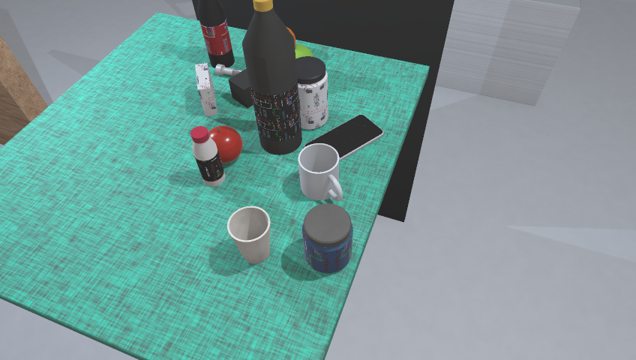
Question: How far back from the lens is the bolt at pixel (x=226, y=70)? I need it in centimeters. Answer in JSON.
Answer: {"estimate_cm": 103.4}

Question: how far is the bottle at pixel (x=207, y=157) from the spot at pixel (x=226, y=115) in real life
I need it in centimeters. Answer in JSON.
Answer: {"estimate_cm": 21.5}

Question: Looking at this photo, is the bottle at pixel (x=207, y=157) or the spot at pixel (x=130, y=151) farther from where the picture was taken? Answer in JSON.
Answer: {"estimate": "spot at pixel (x=130, y=151)"}

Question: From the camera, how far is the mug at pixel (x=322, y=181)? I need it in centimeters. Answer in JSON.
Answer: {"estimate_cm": 76.1}

